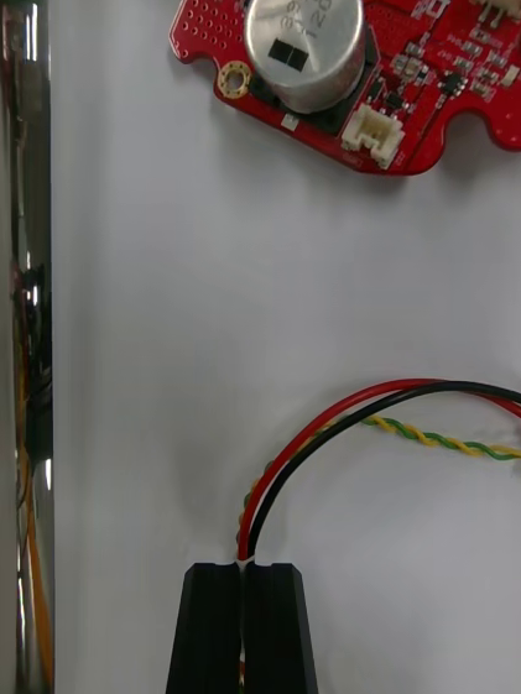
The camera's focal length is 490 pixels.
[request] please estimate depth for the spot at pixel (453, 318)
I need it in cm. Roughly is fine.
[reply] About 10 centimetres from the camera.
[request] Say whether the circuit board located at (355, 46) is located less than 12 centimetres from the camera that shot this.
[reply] yes
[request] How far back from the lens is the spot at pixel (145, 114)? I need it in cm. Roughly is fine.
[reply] About 9 centimetres from the camera.
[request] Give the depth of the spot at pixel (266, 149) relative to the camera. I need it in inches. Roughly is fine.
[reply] It's 4 inches away.
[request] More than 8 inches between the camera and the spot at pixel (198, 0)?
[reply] no
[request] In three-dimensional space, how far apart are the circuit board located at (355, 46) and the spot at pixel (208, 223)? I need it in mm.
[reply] Somewhere around 42 millimetres.
